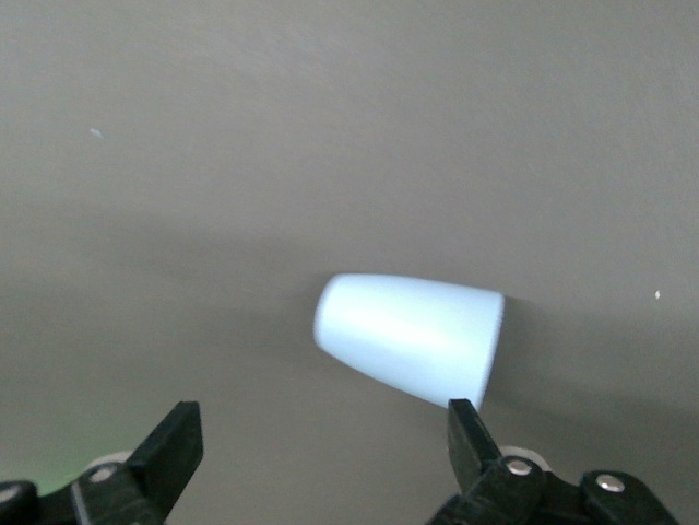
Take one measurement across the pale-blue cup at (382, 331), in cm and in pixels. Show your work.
True size ~ 10.9 cm
Opposite edges: (315, 318), (494, 354)
Apparent size = sqrt((494 - 315)**2 + (354 - 318)**2) = 183 px
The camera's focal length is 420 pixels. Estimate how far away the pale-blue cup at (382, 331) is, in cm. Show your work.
Distance from the camera = focal length * true size / apparent size = 420 * 10.9 / 183 = 25.0 cm
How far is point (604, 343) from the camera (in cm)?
28.0
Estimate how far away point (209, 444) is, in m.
0.381
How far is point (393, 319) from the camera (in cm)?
25.4
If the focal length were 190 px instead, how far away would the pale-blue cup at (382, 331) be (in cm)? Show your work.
Distance from the camera = focal length * true size / apparent size = 190 * 10.9 / 183 = 11.3 cm
